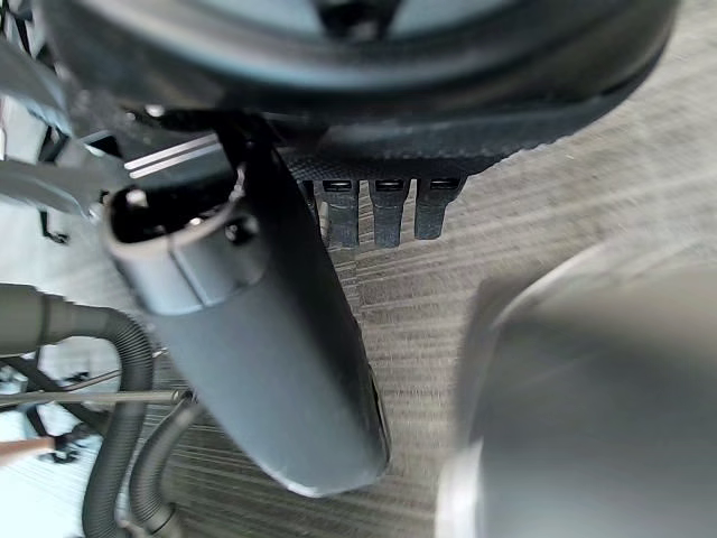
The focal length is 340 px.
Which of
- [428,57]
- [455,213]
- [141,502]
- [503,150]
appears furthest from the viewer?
[455,213]

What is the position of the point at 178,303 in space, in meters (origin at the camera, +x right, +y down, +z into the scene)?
(-0.027, 0.004, 0.049)

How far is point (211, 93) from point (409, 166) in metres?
0.056

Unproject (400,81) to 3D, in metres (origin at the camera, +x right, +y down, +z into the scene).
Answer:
(0.005, -0.025, 0.045)

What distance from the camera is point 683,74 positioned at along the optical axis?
479 mm

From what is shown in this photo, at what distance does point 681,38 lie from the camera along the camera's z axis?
1.580ft

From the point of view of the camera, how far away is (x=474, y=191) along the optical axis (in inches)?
24.58

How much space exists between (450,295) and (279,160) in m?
0.605

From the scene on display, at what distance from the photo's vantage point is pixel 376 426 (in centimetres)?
8.3

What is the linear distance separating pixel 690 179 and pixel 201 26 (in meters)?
0.650

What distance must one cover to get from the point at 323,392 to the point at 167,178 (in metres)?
0.046

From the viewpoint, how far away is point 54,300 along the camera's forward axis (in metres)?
0.429

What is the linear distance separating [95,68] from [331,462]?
0.262 feet

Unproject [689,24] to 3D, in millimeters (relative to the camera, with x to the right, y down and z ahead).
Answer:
(476, -364, 477)

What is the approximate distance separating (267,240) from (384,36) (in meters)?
0.031

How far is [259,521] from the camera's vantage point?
0.825 meters

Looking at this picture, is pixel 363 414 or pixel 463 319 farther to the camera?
pixel 463 319

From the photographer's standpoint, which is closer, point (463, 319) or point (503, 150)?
point (503, 150)

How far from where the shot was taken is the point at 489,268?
60.2 cm

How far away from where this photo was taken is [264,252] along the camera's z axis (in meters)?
0.051

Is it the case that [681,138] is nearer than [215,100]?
No

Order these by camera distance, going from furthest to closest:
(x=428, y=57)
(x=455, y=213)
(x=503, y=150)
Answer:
(x=455, y=213) → (x=503, y=150) → (x=428, y=57)

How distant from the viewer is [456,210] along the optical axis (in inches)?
25.21
